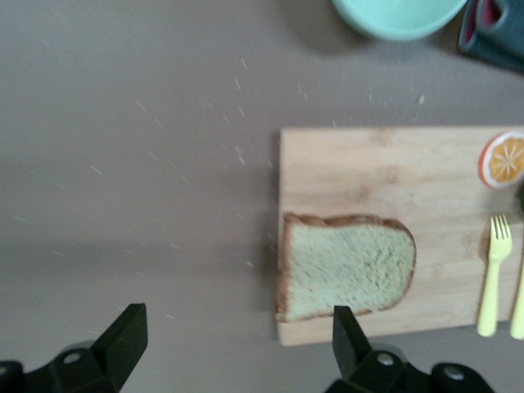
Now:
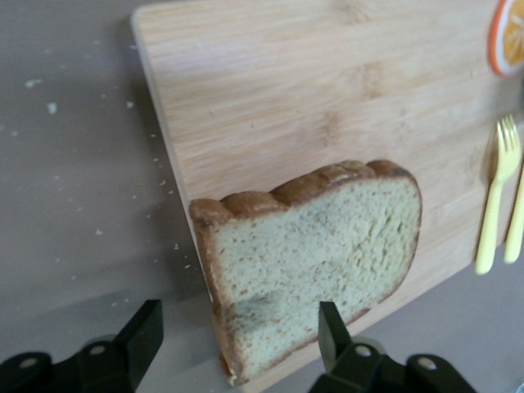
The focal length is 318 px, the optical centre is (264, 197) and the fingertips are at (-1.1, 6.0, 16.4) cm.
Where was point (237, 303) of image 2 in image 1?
[292, 268]
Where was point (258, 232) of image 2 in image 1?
[311, 233]
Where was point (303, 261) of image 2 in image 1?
[332, 259]
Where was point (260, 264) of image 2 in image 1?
[309, 252]
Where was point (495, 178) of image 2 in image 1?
[489, 256]
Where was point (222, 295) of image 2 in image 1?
[286, 261]
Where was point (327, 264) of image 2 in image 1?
[346, 266]
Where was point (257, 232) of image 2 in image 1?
[311, 233]
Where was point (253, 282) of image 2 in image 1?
[303, 260]
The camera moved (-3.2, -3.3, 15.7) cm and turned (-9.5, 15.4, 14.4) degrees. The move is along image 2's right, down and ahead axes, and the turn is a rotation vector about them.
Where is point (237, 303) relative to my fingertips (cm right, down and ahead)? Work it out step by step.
Same point in image 1: (292, 268)
Lens distortion: small
With the camera's turn undone = (292, 268) rotated by (9.5, -15.4, -14.4) degrees = (217, 216)
Disparity in y = 216 - 303 = -87 px
Pixels from centre = 216 - 197 = 19 px
Depth = (focal length * move down - pixels from centre * move ahead) / disparity = (318 * (-3.3) - 19 * 15.7) / (-87) = (-1049.4 - 298.3) / (-87) = -1347.7 / (-87) = 15.5 cm
Right of the camera = (x - centre x) * depth / focal length = (237 - 264) * 15.5 / 318 = -1.3 cm
Down from the camera = (y - centre y) * depth / focal length = (303 - 197) * 15.5 / 318 = 5.2 cm
From the fingertips = (right, down, depth) - fingertips = (-1.3, 5.2, 15.5) - (-1.1, 6.0, 16.4) = (-0.2, -0.8, -0.9) cm
Between the fingers? yes
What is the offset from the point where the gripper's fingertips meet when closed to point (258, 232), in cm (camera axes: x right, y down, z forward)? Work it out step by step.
Same point in image 1: (311, 233)
Lens distortion: small
With the camera's turn undone = (311, 233) rotated by (9.5, -15.4, -14.4) degrees = (226, 178)
Disparity in y = 178 - 232 = -54 px
Pixels from centre = 178 - 197 = -19 px
Depth = (focal length * move down - pixels from centre * move ahead) / disparity = (318 * (-3.3) - (-19) * 15.7) / (-54) = (-1049.4 - (-298.3)) / (-54) = -751.1 / (-54) = 13.9 cm
Right of the camera = (x - centre x) * depth / focal length = (258 - 264) * 13.9 / 318 = -0.3 cm
Down from the camera = (y - centre y) * depth / focal length = (232 - 197) * 13.9 / 318 = 1.5 cm
From the fingertips = (right, down, depth) - fingertips = (-0.3, 1.5, 13.9) - (-1.1, 6.0, 16.4) = (0.8, -4.5, -2.5) cm
Between the fingers? no
